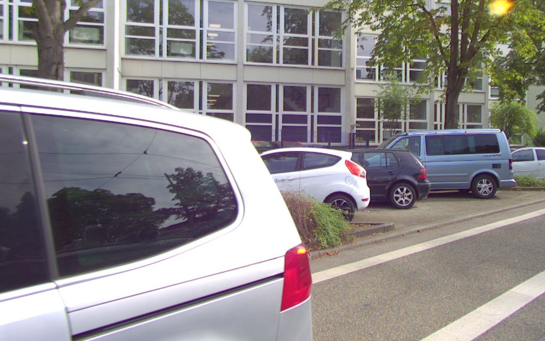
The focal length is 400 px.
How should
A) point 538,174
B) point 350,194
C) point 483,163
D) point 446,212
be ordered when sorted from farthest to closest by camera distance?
point 538,174 → point 483,163 → point 446,212 → point 350,194

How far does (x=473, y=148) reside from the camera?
1143 centimetres

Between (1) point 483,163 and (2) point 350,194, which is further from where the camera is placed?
(1) point 483,163

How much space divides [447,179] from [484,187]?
1.01m

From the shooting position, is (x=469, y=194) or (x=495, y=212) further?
(x=469, y=194)

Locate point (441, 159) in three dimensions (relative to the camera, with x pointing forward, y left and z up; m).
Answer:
(11.63, -4.94, 0.30)

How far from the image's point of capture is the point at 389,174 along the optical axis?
972 cm

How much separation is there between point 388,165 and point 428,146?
60.8 inches

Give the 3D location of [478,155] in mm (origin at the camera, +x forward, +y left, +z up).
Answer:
(11509, -5944, 410)

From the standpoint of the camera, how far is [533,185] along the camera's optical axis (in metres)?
13.5

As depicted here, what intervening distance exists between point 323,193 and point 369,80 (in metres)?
18.4

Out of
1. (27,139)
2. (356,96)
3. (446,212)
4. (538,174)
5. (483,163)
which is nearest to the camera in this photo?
(27,139)

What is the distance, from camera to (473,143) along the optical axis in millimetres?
11512

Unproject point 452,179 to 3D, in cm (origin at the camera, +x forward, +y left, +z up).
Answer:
(1166, -524, -24)

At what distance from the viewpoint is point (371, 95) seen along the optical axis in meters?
24.5

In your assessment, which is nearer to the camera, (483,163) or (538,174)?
(483,163)

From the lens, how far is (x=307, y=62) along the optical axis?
19627 mm

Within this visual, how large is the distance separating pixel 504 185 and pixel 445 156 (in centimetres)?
182

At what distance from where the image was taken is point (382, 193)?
9.78 metres

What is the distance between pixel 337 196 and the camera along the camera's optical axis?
761cm

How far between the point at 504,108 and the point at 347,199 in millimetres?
27538

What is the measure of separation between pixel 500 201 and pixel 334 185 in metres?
5.60

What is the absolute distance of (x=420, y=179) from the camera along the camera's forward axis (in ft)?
31.7
